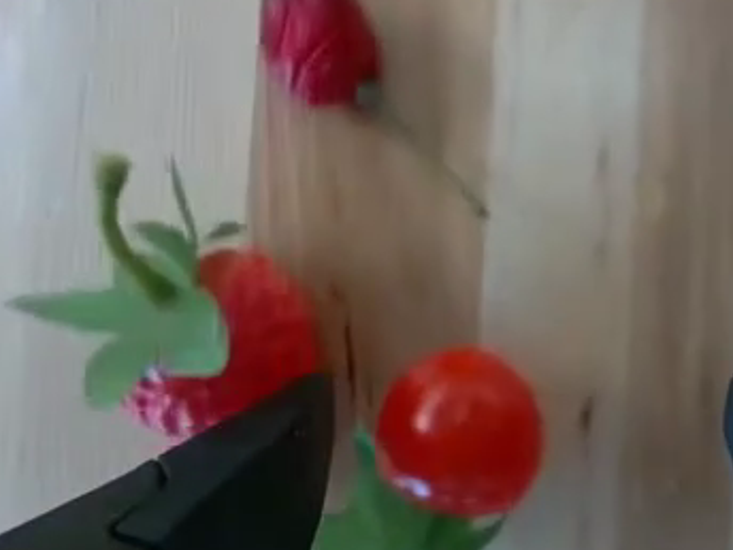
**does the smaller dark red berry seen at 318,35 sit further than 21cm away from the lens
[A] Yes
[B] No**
B

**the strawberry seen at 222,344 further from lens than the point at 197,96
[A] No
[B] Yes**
A

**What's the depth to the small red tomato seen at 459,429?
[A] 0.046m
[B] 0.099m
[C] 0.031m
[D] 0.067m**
B

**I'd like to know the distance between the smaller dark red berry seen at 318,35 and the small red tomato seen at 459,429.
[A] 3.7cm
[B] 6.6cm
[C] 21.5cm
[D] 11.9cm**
B

